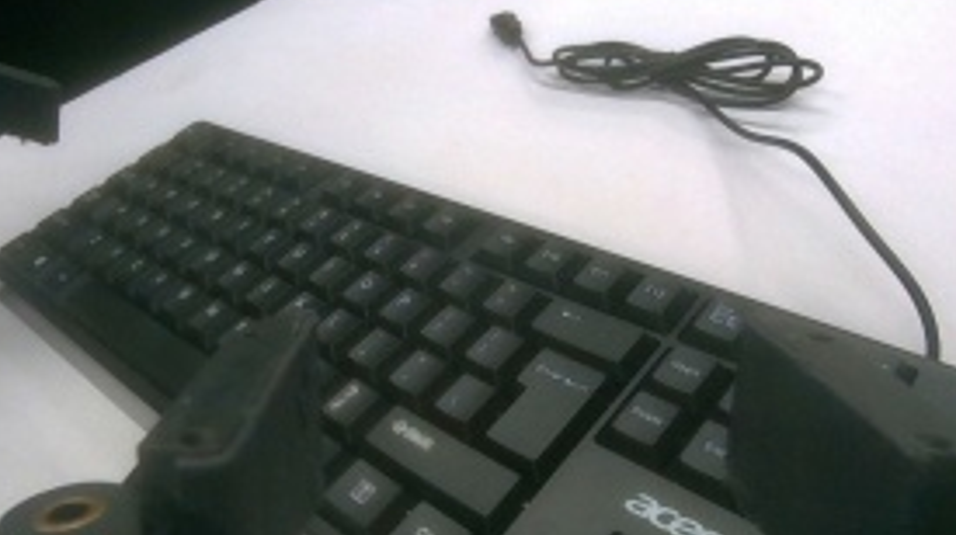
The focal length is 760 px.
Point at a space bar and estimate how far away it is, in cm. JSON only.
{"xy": [147, 356], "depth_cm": 26.1}
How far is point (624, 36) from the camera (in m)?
0.412
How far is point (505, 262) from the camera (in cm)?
25.2
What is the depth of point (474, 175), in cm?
33.7
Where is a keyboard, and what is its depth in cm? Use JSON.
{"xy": [533, 515], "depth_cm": 18.3}
